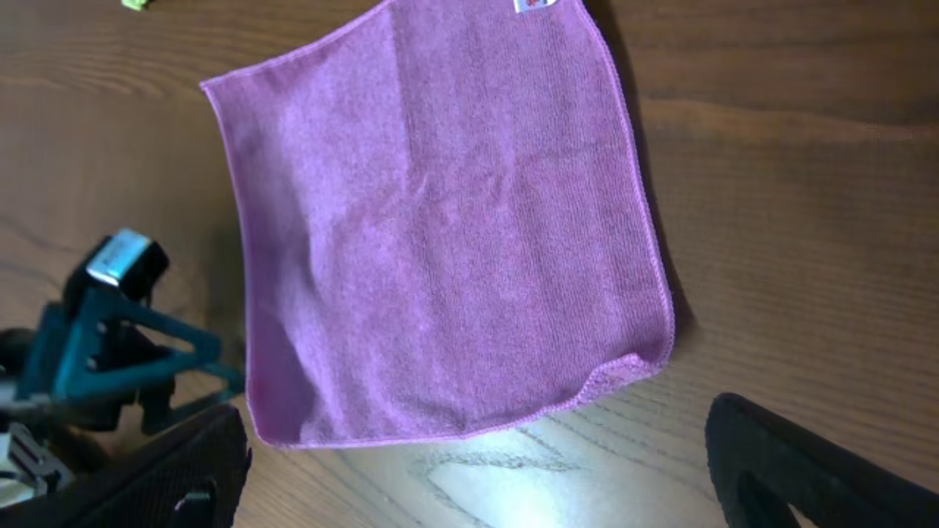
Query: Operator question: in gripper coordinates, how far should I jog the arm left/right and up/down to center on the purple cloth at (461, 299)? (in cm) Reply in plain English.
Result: Shift 0.4 cm to the left and 7.4 cm down.
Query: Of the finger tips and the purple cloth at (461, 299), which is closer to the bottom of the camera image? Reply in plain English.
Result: The finger tips are nearer the bottom of the camera image than the purple cloth at (461, 299).
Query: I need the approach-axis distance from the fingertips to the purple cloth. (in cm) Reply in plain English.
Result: 19.0 cm ahead.
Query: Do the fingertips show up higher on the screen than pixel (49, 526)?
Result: Yes.
